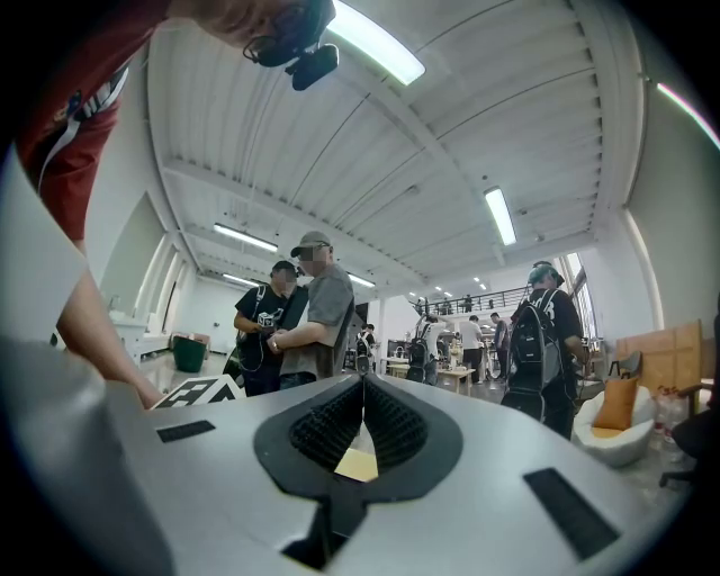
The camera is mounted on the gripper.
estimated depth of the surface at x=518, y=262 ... 264.6 cm
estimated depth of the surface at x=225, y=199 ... 219.5 cm
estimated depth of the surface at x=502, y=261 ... 284.1 cm
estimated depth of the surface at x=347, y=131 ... 135.1 cm
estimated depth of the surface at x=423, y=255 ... 347.4 cm
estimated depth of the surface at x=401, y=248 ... 329.4 cm
